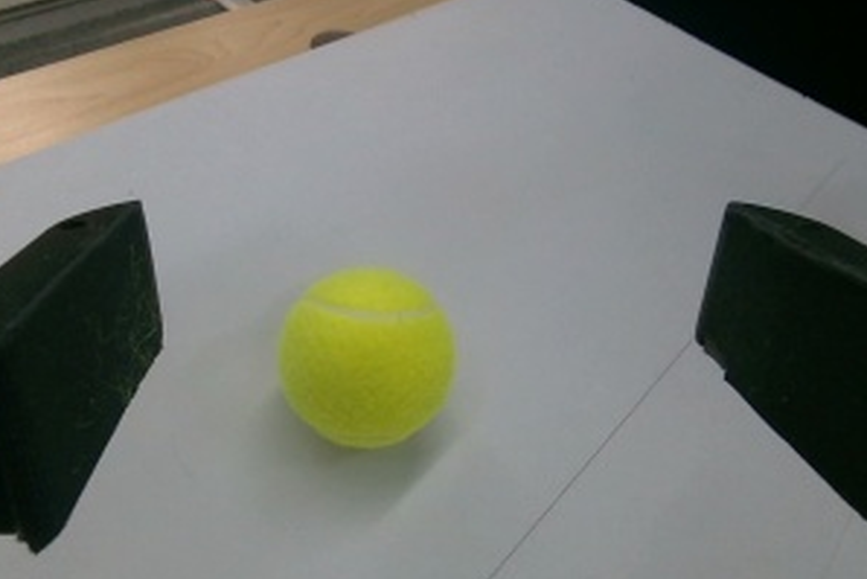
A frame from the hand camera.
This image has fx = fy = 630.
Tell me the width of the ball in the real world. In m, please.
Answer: Around 0.062m
